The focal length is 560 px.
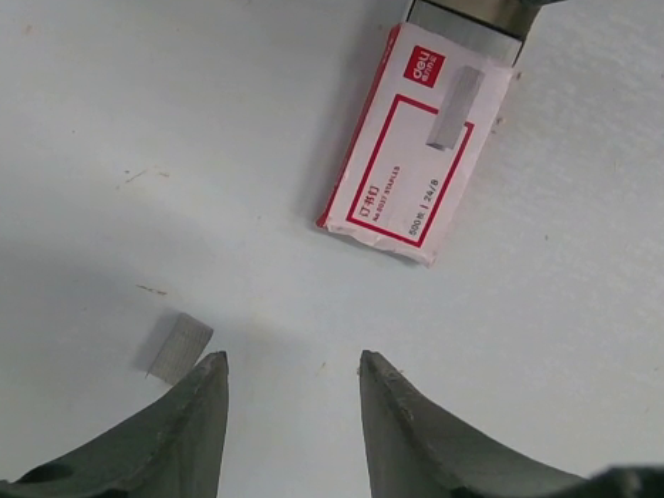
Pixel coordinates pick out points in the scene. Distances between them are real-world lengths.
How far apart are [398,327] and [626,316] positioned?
84 millimetres

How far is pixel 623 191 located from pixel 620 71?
0.128ft

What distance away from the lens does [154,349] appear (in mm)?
189

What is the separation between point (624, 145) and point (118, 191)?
168mm

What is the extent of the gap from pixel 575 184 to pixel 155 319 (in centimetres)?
15.0

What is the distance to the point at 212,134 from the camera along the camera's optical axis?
177 mm

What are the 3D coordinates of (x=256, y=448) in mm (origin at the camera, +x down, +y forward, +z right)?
(74, 200, -28)

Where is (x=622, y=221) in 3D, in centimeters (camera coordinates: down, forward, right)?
(-0.9, 19.8, 10.0)

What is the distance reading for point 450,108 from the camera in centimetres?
17.2

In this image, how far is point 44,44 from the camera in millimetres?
166

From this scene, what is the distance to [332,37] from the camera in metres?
0.17

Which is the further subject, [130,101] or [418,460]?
[130,101]

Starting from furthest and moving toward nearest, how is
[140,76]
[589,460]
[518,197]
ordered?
[589,460] → [518,197] → [140,76]

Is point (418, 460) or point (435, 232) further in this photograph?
point (435, 232)

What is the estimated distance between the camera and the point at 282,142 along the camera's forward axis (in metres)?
0.18

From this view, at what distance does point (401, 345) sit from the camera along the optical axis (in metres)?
0.20

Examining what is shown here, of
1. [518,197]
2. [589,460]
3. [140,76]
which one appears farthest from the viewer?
[589,460]

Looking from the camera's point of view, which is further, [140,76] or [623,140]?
[623,140]

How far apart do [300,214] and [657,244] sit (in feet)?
0.41

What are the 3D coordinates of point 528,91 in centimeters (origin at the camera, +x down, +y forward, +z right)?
(-5.0, 18.5, 6.3)

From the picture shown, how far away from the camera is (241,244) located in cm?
18.4

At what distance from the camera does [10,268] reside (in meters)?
0.18

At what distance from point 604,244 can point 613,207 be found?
0.01 meters
